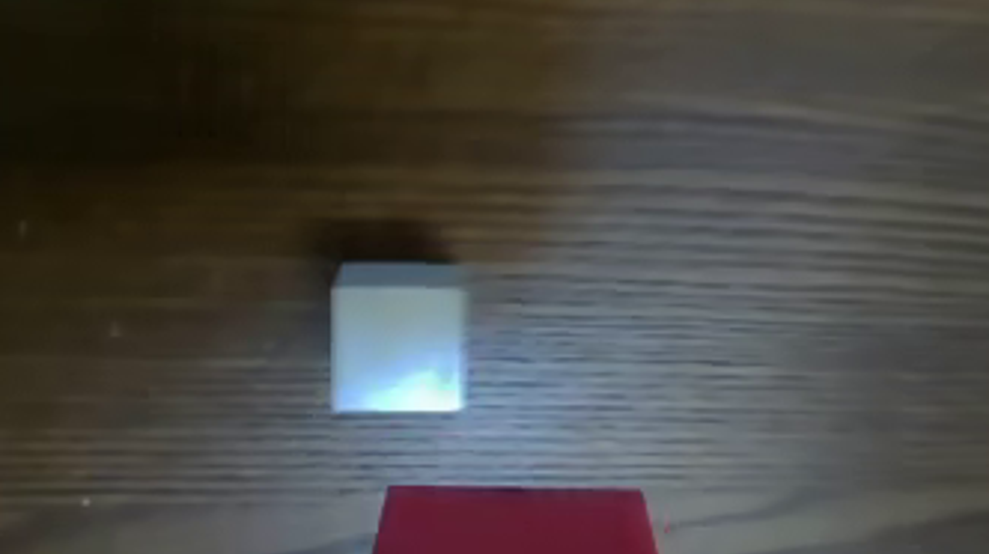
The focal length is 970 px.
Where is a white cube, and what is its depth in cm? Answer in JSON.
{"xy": [397, 302], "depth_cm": 20.2}
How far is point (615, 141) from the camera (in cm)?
21.5
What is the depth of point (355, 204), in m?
0.212
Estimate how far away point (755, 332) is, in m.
0.227
